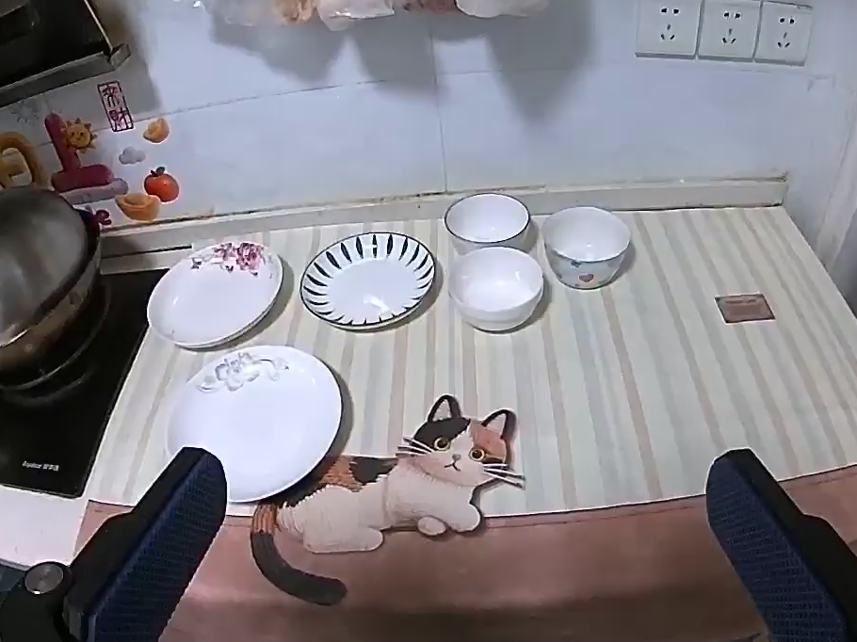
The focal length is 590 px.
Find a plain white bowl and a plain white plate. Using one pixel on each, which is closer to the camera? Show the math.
Plain white bowl: at (493, 281), depth ≈ 74.3 cm
Plain white plate: at (267, 409), depth ≈ 63.8 cm
Compare the depths: 63.8 < 74.3
Closer to the camera: plain white plate
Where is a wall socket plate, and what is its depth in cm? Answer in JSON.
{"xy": [665, 18], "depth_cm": 66.5}
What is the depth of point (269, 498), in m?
0.554
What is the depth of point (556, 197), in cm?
85.3
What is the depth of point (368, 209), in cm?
86.2
